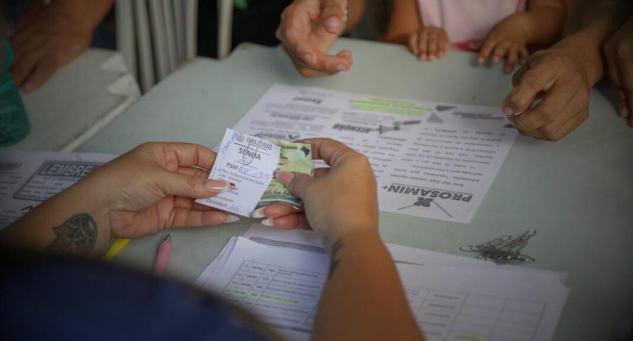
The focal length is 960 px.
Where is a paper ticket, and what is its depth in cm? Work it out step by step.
Position in the image: (242, 172)
Edge pixels: (229, 211), (255, 137)
Span in the image = sqrt((255 - 229)^2 + (211 - 137)^2) = 78 px
Real span ≈ 7.7 cm
Distance = focal length * real span / span in the image = 960 * 7.7 / 78 = 94.8 cm
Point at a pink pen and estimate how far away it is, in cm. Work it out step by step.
Position in the image: (163, 256)
Edge pixels: (158, 274), (168, 233)
Span in the image = sqrt((168 - 158)^2 + (274 - 233)^2) = 42 px
Real span ≈ 4.0 cm
Distance = focal length * real span / span in the image = 960 * 4.0 / 42 = 91.4 cm
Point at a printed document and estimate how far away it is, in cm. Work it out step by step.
Position in the image: (398, 143)
Edge pixels: (256, 105), (496, 169)
Span in the image = sqrt((496 - 256)^2 + (169 - 105)^2) = 248 px
Real span ≈ 27.5 cm
Distance = focal length * real span / span in the image = 960 * 27.5 / 248 = 106.5 cm
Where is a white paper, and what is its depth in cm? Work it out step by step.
Position in the image: (396, 250)
Edge pixels: (244, 232), (566, 276)
Span in the image = sqrt((566 - 244)^2 + (276 - 232)^2) = 325 px
Real span ≈ 30.6 cm
Distance = focal length * real span / span in the image = 960 * 30.6 / 325 = 90.4 cm
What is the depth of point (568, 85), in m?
1.01
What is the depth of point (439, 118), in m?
1.09
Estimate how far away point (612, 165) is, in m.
0.98
